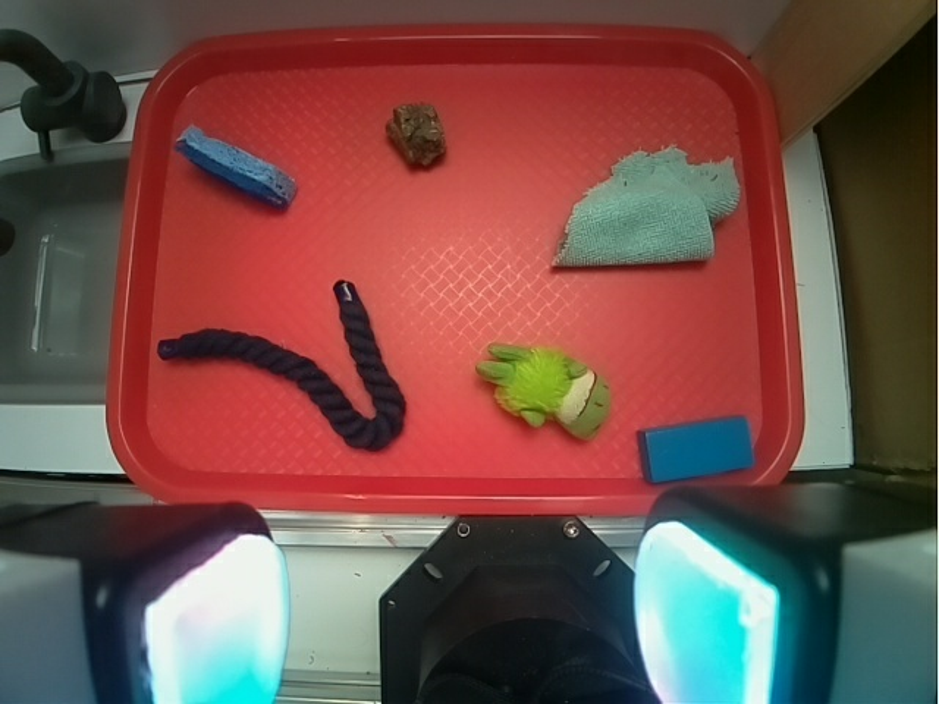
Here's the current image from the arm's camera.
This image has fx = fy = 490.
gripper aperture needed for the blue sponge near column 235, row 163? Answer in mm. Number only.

24

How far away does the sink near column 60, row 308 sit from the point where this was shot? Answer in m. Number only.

0.327

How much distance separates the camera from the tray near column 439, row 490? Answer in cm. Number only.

29.3

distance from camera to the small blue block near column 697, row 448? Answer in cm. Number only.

28.7

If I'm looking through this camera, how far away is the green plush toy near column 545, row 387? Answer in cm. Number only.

29.0

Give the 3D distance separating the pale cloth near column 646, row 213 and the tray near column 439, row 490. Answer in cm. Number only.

21.3

